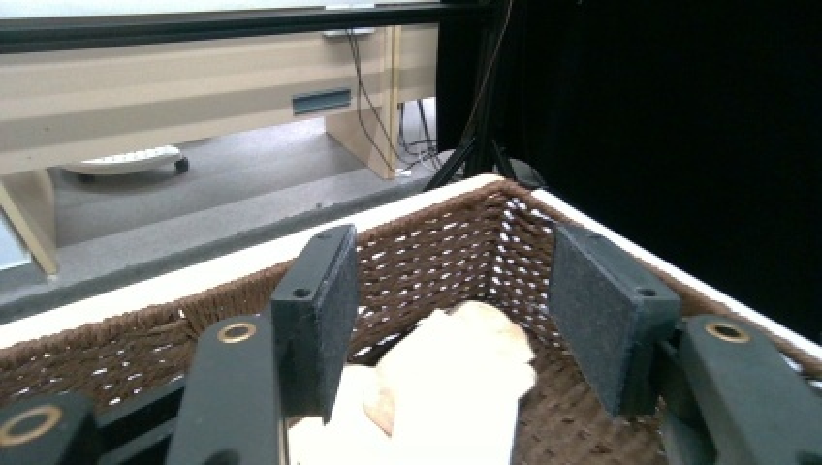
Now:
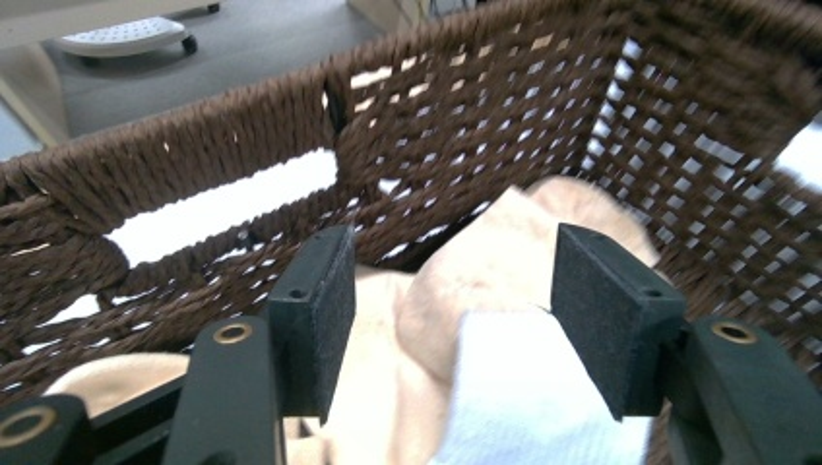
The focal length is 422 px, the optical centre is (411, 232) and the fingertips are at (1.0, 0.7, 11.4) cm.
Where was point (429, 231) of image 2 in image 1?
[386, 337]
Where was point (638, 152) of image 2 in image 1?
[519, 286]
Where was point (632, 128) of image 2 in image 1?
[513, 271]
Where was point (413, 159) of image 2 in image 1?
[375, 294]
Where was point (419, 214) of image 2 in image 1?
[378, 326]
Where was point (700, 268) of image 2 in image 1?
[561, 362]
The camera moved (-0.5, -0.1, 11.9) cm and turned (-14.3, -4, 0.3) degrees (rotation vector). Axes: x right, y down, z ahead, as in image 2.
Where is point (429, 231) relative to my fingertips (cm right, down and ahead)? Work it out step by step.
Same point in image 1: (386, 337)
Lens distortion: small, but the point shifts too little to triangulate reliably
Depth by eye ≈ 20.6 cm
Right of the camera = (x − centre x) × depth ÷ focal length = (429 − 411) × 20.6 ÷ 422 = 0.9 cm
Down from the camera = (y − centre y) × depth ÷ focal length = (231 − 232) × 20.6 ÷ 422 = 0.0 cm
From the fingertips = (right, down, depth) − fingertips = (0.9, 0.0, 20.6) − (1.0, 0.7, 11.4) = (-0.1, -0.7, 9.2) cm
Between the fingers? no
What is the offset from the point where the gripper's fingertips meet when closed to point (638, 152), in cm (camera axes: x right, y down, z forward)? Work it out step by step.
Same point in image 1: (519, 286)
Lens distortion: small
Without the rotation = (519, 286) rotated by (14.3, 4, -0.3) degrees = (551, 179)
Shift in x = 551 − 638 = -87 px
Pixels from centre = 551 − 411 = 140 px
Depth = (focal length × move right − pixels from centre × move ahead) ÷ shift = (422 × (-0.5) − 140 × 11.9) ÷ (-87) = (-211 − 1666) ÷ (-87) = -1877 ÷ (-87) = 21.6 cm
Right of the camera = (x − centre x) × depth ÷ focal length = (638 − 411) × 21.6 ÷ 422 = 11.6 cm
Down from the camera = (y − centre y) × depth ÷ focal length = (152 − 232) × 21.6 ÷ 422 = -4.1 cm
From the fingertips = (right, down, depth) − fingertips = (11.6, -4.1, 21.6) − (1.0, 0.7, 11.4) = (10.6, -4.8, 10.2) cm
Between the fingers? no
